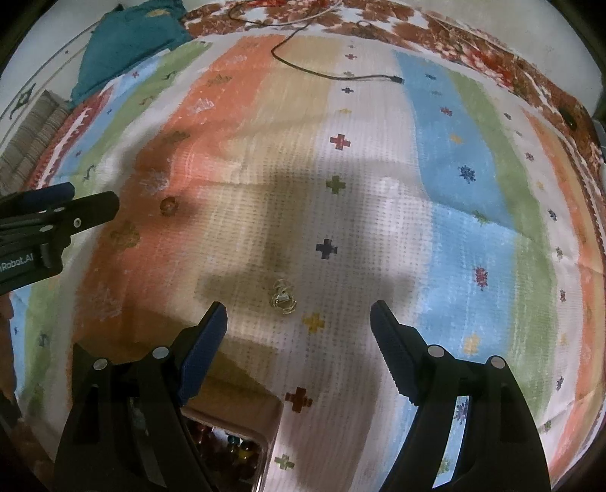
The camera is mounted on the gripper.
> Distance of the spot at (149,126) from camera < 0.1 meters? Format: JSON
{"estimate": false}
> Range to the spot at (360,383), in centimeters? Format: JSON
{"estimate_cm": 13.7}
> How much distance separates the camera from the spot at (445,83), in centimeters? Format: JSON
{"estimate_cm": 27.1}
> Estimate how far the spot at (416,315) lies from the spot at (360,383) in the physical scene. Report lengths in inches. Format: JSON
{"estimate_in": 2.5}
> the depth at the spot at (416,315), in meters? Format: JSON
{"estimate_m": 0.153}
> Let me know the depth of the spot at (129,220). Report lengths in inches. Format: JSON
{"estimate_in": 7.3}
